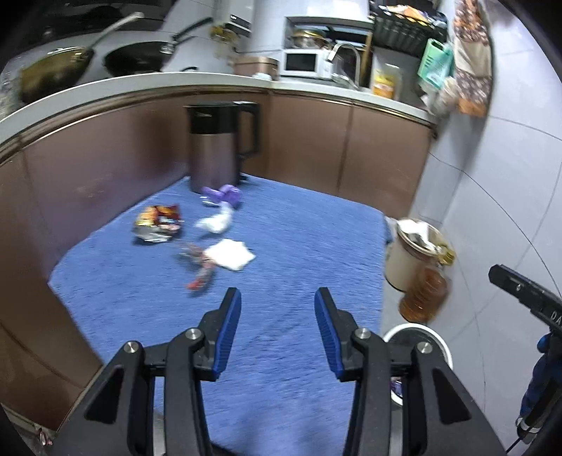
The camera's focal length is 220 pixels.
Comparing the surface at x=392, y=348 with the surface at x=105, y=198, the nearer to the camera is the surface at x=392, y=348.
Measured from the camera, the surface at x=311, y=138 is 43 inches away.
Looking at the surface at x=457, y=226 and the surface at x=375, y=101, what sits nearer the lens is the surface at x=457, y=226.
